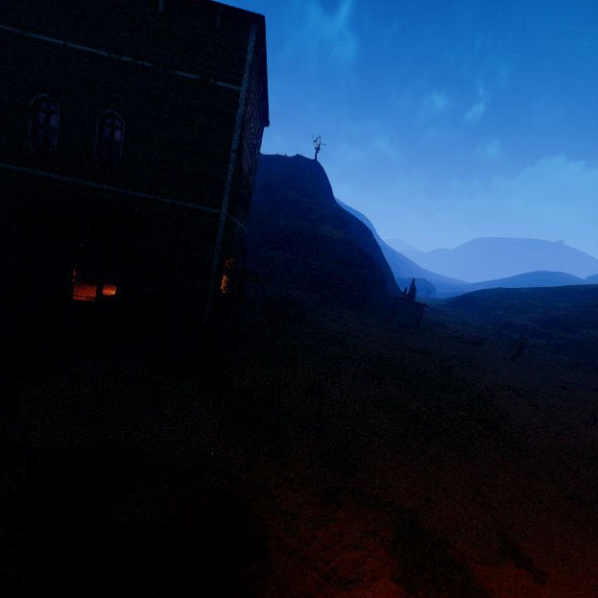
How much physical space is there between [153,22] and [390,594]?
49.1 feet

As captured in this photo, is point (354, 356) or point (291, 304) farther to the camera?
point (291, 304)

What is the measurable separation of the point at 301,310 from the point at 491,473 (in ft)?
44.4

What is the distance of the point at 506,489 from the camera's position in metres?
6.91

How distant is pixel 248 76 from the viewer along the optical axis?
10.1 m

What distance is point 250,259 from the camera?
2933cm

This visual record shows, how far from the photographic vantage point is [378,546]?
4.76 m

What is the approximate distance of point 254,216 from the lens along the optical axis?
36979 mm

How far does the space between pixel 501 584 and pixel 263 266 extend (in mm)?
26301

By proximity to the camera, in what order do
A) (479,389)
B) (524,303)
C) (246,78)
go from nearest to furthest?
(246,78), (479,389), (524,303)

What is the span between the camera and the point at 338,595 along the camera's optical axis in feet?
12.9

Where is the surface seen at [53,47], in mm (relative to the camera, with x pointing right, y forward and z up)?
(-7644, 9560, 7825)

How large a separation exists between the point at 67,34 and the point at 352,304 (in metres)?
24.5

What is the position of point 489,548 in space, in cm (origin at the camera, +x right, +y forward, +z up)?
(322, 519, -422)

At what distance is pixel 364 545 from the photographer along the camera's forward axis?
475 cm

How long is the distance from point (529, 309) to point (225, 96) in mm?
48402

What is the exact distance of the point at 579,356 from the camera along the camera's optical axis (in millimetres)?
26157

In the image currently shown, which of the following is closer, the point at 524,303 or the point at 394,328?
the point at 394,328

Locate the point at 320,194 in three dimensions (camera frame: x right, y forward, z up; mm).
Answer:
(3448, 50796, 17301)

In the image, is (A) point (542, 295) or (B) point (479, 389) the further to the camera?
(A) point (542, 295)

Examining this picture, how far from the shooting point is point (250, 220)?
35.9 m

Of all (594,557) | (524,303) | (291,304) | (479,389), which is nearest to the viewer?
(594,557)

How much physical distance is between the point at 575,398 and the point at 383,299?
2038 cm
